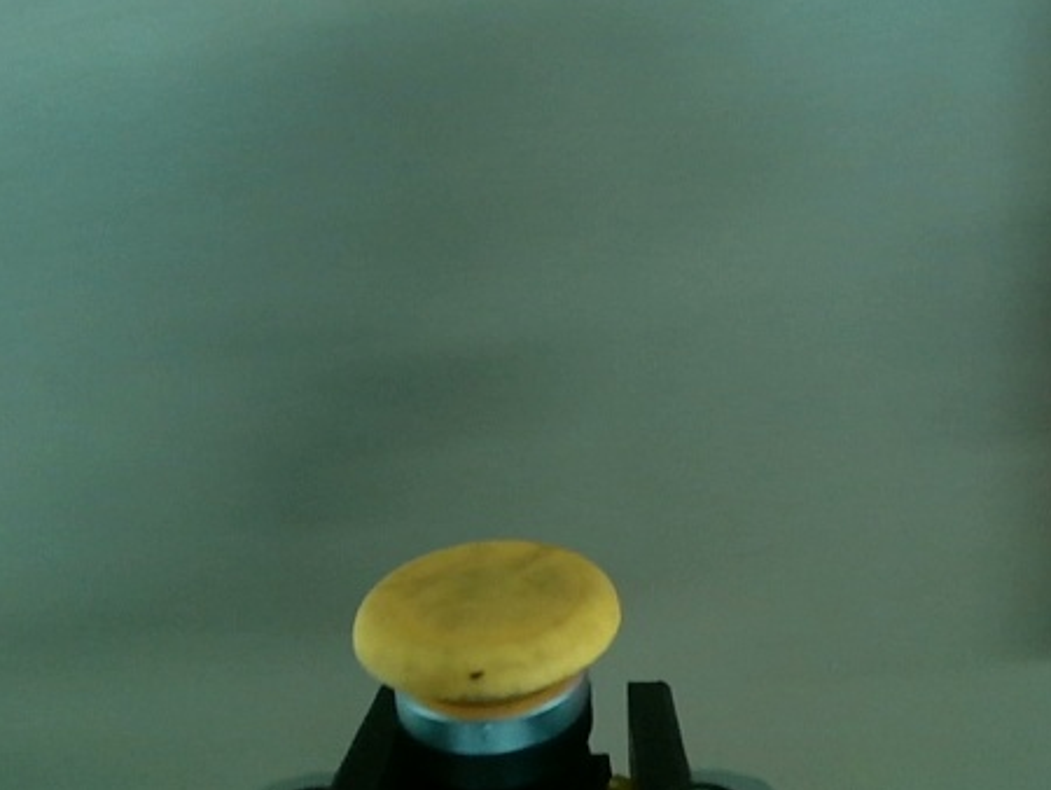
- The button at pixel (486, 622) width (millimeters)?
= 38
